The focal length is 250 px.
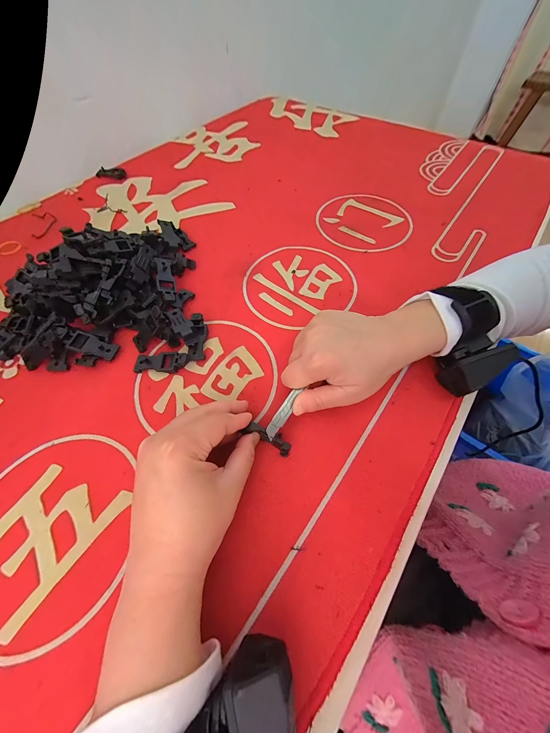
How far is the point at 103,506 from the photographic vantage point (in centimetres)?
20.0

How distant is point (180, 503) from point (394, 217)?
452 millimetres

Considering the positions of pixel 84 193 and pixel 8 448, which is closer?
pixel 8 448

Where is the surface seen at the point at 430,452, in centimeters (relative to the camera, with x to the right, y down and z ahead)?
(13.4, 7.4, 21.5)

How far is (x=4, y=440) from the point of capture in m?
0.229

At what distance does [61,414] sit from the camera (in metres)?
0.239

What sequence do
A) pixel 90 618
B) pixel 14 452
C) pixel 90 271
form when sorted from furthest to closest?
pixel 90 271 → pixel 14 452 → pixel 90 618

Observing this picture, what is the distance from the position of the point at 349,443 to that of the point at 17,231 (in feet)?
1.804

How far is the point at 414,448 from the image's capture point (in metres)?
0.216

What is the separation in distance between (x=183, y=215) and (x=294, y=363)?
33.5 cm

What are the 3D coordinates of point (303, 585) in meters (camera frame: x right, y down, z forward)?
(0.020, 0.151, 0.173)

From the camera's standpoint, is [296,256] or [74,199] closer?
[296,256]

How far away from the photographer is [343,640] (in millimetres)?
158

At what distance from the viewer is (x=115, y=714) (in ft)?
0.352

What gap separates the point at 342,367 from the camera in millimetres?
201

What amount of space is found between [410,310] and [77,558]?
13.11 inches

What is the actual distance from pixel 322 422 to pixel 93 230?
35.5 cm

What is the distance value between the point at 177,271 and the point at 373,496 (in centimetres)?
32.9

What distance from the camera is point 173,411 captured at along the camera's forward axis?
23.9 cm

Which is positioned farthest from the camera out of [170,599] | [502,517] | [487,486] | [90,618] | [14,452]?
[487,486]

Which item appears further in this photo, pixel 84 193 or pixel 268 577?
pixel 84 193

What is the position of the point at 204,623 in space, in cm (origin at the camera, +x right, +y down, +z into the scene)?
(-4.4, 16.1, 15.6)

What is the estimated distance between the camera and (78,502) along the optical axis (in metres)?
0.202
